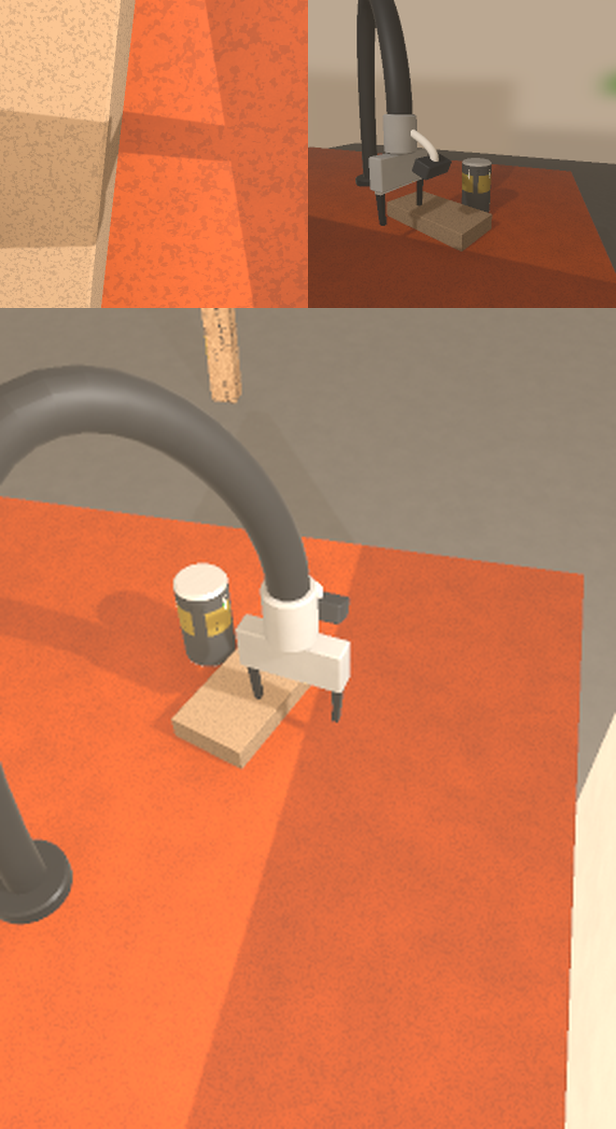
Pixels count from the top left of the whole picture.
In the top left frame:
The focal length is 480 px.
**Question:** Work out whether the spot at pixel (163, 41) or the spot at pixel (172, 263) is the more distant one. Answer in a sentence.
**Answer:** Comparing the spot at pixel (163, 41) with the spot at pixel (172, 263), the object at greater depth is the spot at pixel (172, 263).

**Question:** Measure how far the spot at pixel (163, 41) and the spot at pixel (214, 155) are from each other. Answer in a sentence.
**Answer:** The actual distance between the spot at pixel (163, 41) and the spot at pixel (214, 155) is close to 0.037 metres.

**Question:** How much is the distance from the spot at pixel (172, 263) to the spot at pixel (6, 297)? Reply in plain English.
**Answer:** Straight-line distance, the spot at pixel (172, 263) to the spot at pixel (6, 297): 0.053 metres.

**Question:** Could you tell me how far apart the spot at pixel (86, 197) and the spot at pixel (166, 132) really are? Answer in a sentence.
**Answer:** In the real scene, the spot at pixel (86, 197) and the spot at pixel (166, 132) are separated by 0.037 metres, point to point.

